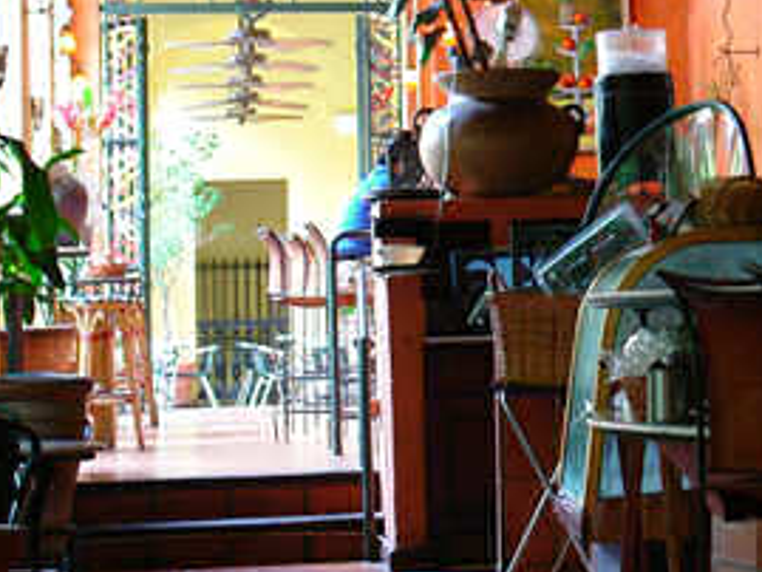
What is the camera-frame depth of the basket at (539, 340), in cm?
523.4
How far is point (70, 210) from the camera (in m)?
8.641
